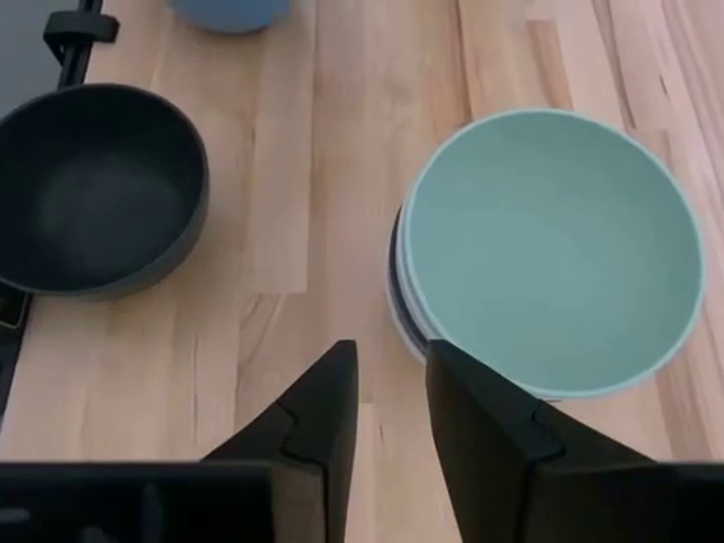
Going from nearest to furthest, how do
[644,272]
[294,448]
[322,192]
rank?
[294,448]
[644,272]
[322,192]

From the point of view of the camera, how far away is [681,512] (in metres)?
0.038

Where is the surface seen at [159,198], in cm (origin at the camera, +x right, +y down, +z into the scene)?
(-14.6, -5.3, 35.0)

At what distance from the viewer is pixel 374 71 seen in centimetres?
43.3

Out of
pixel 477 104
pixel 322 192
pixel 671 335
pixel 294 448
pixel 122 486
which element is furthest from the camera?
pixel 477 104

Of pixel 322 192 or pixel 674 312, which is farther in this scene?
pixel 322 192

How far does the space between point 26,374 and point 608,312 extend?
0.364 meters

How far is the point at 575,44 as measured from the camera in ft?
1.523

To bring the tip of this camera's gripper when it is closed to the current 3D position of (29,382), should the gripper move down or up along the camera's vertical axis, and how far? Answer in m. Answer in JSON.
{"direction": "down", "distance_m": 0.054}

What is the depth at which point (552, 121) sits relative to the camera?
26.3 centimetres

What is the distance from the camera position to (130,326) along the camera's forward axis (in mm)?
335

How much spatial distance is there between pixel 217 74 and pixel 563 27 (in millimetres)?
328

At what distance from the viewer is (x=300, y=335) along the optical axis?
34.1 centimetres

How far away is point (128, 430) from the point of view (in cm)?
31.0

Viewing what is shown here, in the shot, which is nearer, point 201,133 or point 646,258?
point 646,258

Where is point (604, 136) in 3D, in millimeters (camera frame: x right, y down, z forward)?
(129, -72, 262)

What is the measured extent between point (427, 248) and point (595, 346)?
10.0 centimetres

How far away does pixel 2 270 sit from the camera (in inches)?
10.86

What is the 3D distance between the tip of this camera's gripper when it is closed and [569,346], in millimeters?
178

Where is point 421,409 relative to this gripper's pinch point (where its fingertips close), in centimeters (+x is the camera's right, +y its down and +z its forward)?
(3.1, 7.3, 21.8)

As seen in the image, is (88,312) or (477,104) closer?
(88,312)

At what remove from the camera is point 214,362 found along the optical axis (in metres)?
0.329

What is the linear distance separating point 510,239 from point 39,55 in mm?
1576

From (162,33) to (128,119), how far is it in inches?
5.81

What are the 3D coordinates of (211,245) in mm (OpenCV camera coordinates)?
(-112, -20, 361)

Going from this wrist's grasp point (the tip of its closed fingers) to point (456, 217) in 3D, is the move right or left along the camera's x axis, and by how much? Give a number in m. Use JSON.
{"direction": "right", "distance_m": 0.044}

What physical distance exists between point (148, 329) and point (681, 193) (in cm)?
33.1
